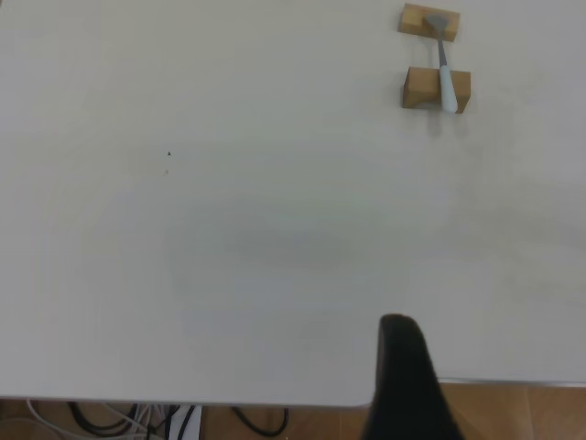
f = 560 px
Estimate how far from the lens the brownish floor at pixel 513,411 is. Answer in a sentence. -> The scene depth at the brownish floor at pixel 513,411 is 1.400 m.
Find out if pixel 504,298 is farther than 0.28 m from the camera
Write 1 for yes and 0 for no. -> 1
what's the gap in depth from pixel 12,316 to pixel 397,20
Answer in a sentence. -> In this image, pixel 397,20 is behind pixel 12,316 by roughly 0.140 m.
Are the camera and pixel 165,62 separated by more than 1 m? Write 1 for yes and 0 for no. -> 0
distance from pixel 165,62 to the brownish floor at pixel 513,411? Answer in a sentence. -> The distance of pixel 165,62 from the brownish floor at pixel 513,411 is about 1.215 m.
